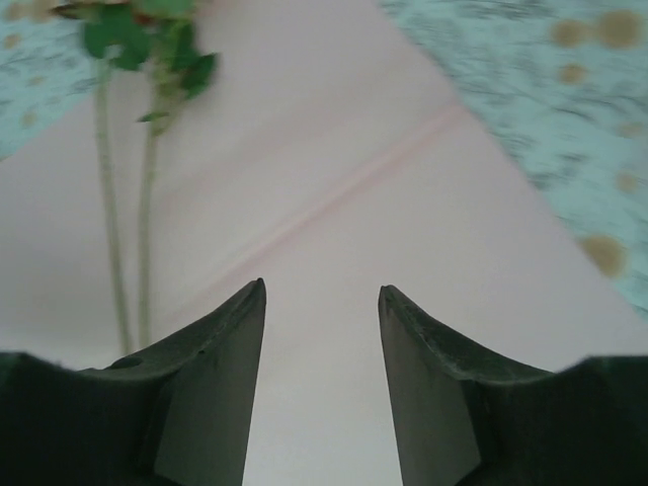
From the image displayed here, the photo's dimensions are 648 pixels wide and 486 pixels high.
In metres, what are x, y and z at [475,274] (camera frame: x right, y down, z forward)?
(0.129, 0.029, 0.342)

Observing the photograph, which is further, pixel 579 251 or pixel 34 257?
pixel 34 257

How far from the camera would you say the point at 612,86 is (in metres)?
0.34

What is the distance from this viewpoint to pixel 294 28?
404 mm

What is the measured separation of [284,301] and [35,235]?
29.2 centimetres

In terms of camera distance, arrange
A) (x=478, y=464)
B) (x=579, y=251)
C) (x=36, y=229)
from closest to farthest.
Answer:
(x=478, y=464) → (x=579, y=251) → (x=36, y=229)

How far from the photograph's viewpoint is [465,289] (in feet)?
1.12

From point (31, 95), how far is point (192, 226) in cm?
26.6

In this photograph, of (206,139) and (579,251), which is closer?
(579,251)

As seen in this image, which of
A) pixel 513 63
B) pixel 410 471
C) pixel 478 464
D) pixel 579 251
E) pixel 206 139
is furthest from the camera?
pixel 206 139

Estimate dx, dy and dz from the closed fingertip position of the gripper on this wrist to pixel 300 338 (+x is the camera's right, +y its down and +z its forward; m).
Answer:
(-0.022, 0.070, 0.214)

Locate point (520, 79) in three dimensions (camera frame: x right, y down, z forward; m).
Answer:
(0.176, -0.146, 0.356)

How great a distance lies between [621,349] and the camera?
31.5 cm

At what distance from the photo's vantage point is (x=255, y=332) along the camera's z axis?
13.1 centimetres

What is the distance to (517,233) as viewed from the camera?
0.34 metres

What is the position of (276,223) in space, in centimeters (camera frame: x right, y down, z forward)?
(-4.7, -1.7, 38.1)

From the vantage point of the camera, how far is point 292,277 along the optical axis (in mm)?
371

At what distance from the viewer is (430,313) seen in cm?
34.5

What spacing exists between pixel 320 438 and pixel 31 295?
0.34m

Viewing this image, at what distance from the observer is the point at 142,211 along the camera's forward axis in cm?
41.0

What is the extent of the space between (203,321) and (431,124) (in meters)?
0.32

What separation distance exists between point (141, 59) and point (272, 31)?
133 millimetres

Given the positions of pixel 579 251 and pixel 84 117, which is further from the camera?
pixel 84 117

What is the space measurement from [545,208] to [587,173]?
46mm

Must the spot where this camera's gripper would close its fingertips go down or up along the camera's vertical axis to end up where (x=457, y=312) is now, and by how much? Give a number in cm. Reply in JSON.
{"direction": "down", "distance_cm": 4.2}

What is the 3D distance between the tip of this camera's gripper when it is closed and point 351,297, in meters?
0.21

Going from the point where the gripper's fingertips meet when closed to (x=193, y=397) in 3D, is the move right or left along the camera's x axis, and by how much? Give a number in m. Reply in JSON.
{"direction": "left", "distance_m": 0.022}
